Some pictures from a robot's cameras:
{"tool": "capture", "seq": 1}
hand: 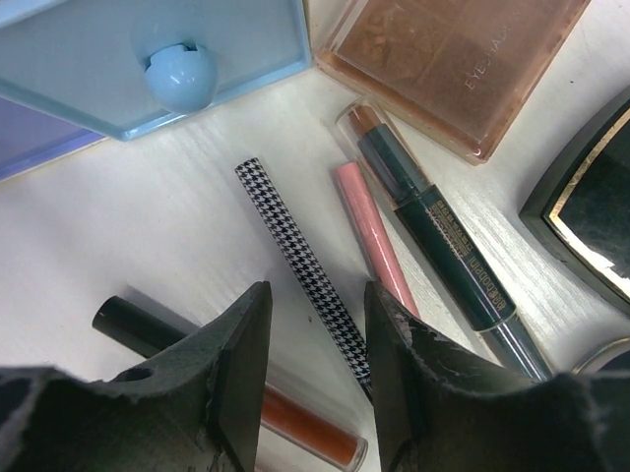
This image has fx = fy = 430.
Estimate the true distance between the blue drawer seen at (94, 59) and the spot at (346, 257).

9.5 centimeters

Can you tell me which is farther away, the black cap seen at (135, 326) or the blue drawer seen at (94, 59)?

the black cap

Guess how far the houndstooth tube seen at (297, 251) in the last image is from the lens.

15.0 centimeters

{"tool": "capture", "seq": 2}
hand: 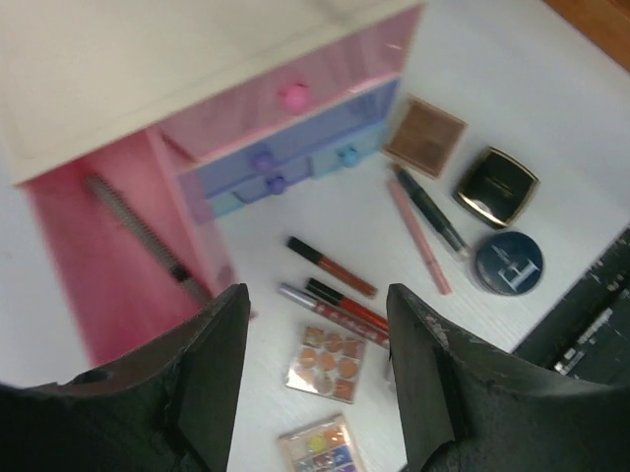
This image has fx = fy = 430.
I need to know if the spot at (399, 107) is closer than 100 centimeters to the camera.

yes

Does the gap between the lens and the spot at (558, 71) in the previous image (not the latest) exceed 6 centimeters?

yes

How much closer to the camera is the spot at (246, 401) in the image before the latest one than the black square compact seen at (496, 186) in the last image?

32.6 centimeters

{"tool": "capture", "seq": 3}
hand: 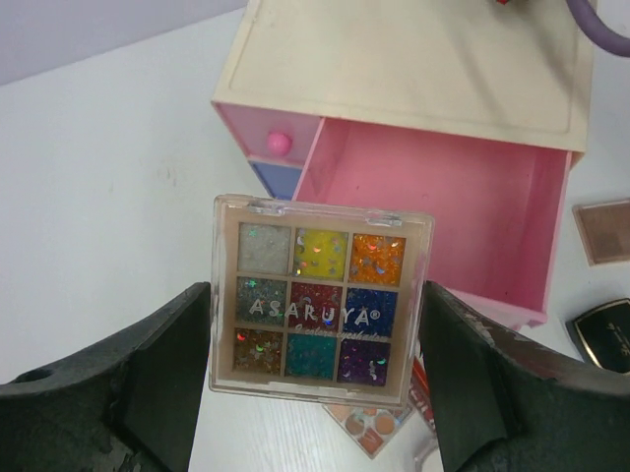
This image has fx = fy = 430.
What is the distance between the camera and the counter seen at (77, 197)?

56.3 centimeters

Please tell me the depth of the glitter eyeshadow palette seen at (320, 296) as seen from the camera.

13.7 centimeters

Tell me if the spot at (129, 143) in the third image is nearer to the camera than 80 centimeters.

yes

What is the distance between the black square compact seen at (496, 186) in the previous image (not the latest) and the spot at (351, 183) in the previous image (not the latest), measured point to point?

14.5 centimeters

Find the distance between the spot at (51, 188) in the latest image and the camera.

57.4 centimeters

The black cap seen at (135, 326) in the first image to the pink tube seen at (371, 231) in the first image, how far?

8.8 centimeters

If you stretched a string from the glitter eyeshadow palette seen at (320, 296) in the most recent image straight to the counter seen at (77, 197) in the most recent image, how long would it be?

53.4 centimeters

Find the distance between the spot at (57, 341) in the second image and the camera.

44.4 centimeters

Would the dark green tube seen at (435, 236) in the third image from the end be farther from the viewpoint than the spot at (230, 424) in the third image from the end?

yes

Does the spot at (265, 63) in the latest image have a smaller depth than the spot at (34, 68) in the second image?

no

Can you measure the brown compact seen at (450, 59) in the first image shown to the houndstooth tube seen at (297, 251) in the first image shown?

8.3 centimeters

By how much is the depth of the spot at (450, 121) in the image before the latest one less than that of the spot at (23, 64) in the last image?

18.1 centimeters

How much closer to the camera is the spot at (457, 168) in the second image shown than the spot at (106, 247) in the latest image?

8.8 centimeters

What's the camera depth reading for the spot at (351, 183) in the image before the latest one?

44.7 centimeters

